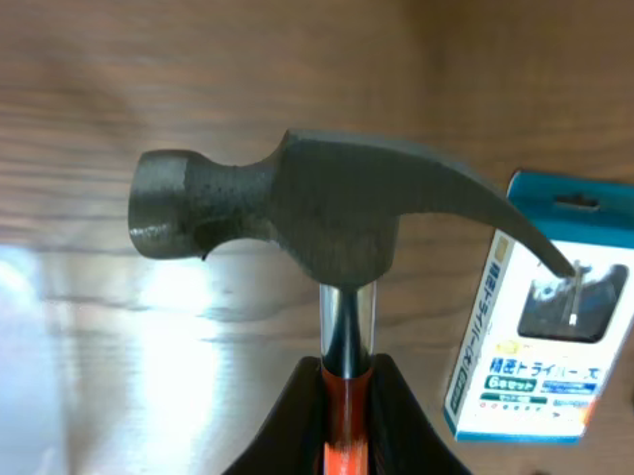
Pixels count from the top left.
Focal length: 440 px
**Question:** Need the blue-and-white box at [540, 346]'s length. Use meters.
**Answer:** 0.145 meters

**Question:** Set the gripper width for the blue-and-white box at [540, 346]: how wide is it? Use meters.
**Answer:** 0.078 meters

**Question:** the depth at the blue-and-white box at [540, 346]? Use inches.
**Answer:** 8.6 inches

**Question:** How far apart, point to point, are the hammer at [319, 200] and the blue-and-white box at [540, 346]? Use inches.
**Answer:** 7.6 inches

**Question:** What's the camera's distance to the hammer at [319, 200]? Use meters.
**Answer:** 0.071 meters

